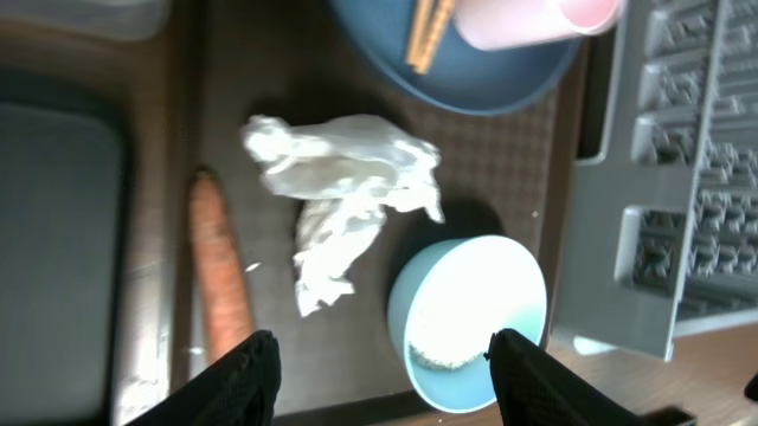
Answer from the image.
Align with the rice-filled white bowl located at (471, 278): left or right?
right
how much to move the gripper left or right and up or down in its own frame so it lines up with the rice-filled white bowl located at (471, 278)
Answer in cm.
6.7 centimetres right, 9.7 centimetres down
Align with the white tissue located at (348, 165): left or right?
left
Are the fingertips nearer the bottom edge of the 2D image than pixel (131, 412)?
no
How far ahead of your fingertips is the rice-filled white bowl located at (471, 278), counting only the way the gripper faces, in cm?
roughly 16.5 centimetres
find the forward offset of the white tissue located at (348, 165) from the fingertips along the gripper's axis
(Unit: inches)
roughly 4.2 inches
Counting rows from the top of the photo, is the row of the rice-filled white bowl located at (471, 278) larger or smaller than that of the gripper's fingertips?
smaller
